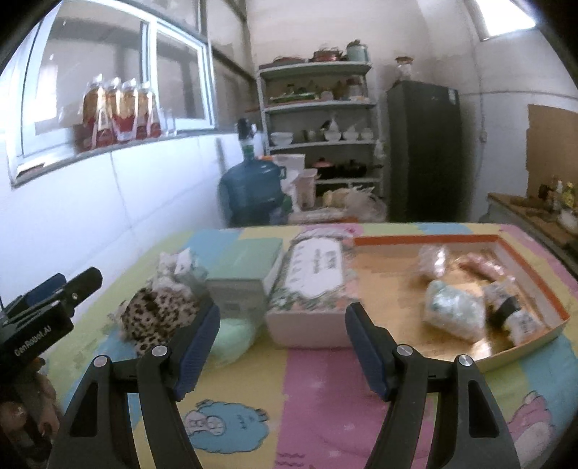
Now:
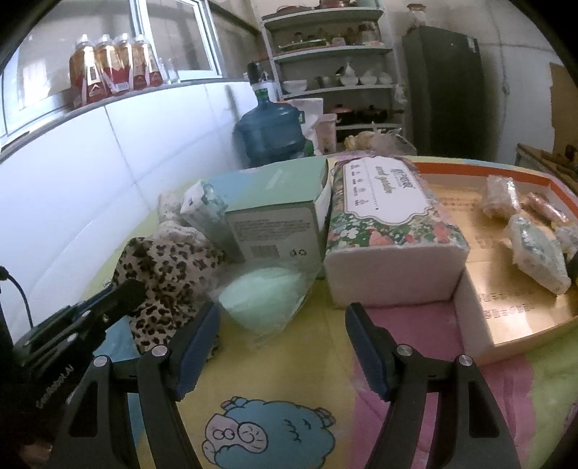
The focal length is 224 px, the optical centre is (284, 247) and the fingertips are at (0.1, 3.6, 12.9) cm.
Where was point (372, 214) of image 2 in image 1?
[298, 289]
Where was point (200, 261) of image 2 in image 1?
[188, 309]
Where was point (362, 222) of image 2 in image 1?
[290, 295]
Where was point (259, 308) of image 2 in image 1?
[224, 344]
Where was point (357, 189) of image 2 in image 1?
[295, 269]
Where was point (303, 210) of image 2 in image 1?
[256, 284]
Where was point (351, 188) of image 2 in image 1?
[291, 268]
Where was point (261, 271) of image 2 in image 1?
[227, 320]
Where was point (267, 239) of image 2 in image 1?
[233, 299]
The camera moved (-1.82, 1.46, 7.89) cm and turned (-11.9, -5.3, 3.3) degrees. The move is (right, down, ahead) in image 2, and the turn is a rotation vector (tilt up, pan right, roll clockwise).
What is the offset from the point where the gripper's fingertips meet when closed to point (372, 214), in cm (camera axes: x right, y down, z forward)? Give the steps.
Same point in image 1: (298, 289)
Lens distortion: too large to triangulate
Depth ≈ 12.1 cm
Right of the camera ≈ 5.1 cm
Down from the camera ≈ -1.9 cm
Offset = (right, down, depth) − fingertips = (5.1, -1.9, 12.1) − (0.1, 3.6, 12.9) = (5.0, -5.5, -0.8) cm
If I closed now, would that point be between the fingertips? no
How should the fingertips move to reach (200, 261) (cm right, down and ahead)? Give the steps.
Same point in image 1: (188, 309)
Lens distortion: too large to triangulate
Depth ≈ 15.0 cm
Right of the camera ≈ -5.9 cm
Down from the camera ≈ 1.0 cm
Offset = (right, down, depth) − fingertips = (-5.9, 1.0, 15.0) − (0.1, 3.6, 12.9) = (-6.0, -2.6, 2.1) cm
If I closed now, would that point be between the fingertips? no
